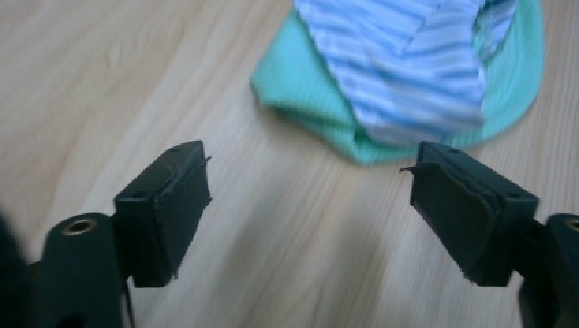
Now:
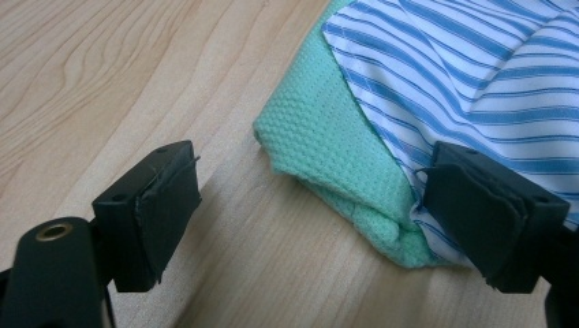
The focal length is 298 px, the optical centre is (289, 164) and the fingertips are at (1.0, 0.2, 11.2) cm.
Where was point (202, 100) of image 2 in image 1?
[212, 70]
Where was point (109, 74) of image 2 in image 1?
[142, 56]
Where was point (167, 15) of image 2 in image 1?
[179, 13]
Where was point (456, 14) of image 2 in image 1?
out of view
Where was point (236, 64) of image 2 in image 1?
[235, 45]
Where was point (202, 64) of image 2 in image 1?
[210, 46]
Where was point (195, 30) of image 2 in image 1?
[203, 24]
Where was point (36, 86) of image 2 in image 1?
[88, 68]
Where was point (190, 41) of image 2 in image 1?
[199, 31]
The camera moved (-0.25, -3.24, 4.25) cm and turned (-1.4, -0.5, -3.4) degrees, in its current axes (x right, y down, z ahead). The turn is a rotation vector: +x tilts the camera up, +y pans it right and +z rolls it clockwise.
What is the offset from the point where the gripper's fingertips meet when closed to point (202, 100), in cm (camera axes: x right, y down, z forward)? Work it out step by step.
Same point in image 1: (212, 70)
Lens distortion: small
Without the rotation = (212, 70) rotated by (1.4, 0.5, 3.4) degrees = (220, 58)
Shift in y = 58 - 100 = -42 px
Pixels from centre = 58 - 164 = -106 px
Depth = (focal length * move down - pixels from centre * move ahead) / shift = (298 * (-3.24) - (-106) * 4.25) / (-42) = (-965.52 - (-450.5)) / (-42) = -515.02 / (-42) = 12.3 cm
Right of the camera = (x - centre x) * depth / focal length = (202 - 289) * 12.3 / 298 = -3.6 cm
Down from the camera = (y - centre y) * depth / focal length = (100 - 164) * 12.3 / 298 = -2.6 cm
From the fingertips = (right, down, depth) - fingertips = (-3.6, -2.6, 12.3) - (1.0, 0.2, 11.2) = (-4.6, -2.8, 1.1) cm
Between the fingers? no
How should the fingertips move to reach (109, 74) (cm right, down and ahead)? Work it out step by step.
Same point in image 1: (142, 56)
Lens distortion: small
Without the rotation = (142, 56) rotated by (1.4, 0.5, 3.4) degrees = (151, 40)
Shift in x = 151 - 109 = 42 px
Pixels from centre = 151 - 289 = -138 px
Depth = (focal length * move right - pixels from centre * move ahead) / shift = (298 * (-0.25) - (-138) * 4.25) / 42 = (-74.5 - (-586.5)) / 42 = 512 / 42 = 12.2 cm
Right of the camera = (x - centre x) * depth / focal length = (109 - 289) * 12.2 / 298 = -7.4 cm
Down from the camera = (y - centre y) * depth / focal length = (74 - 164) * 12.2 / 298 = -3.7 cm
From the fingertips = (right, down, depth) - fingertips = (-7.4, -3.7, 12.2) - (1.0, 0.2, 11.2) = (-8.4, -3.9, 1.0) cm
Between the fingers? no
